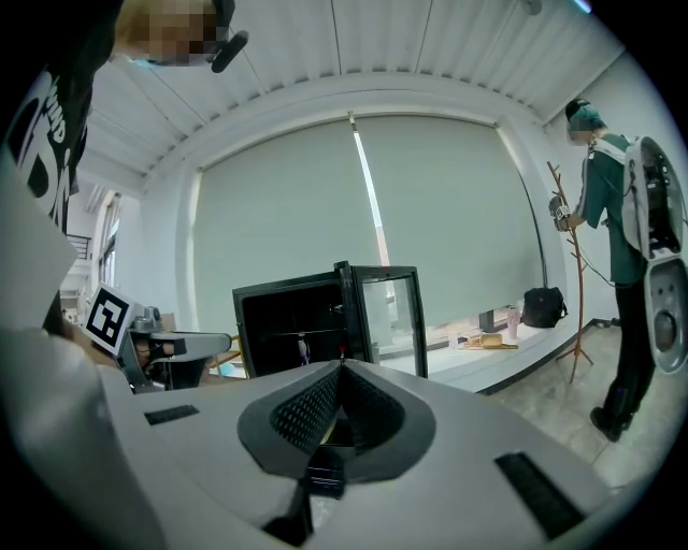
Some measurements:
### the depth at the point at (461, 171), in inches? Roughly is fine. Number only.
44

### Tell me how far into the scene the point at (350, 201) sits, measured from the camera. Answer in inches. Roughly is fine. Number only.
46

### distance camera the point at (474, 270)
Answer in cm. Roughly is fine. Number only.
107

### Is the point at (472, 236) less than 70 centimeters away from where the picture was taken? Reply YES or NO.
NO

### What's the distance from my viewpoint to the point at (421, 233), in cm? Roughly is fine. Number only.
111

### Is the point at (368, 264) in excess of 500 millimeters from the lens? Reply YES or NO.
YES

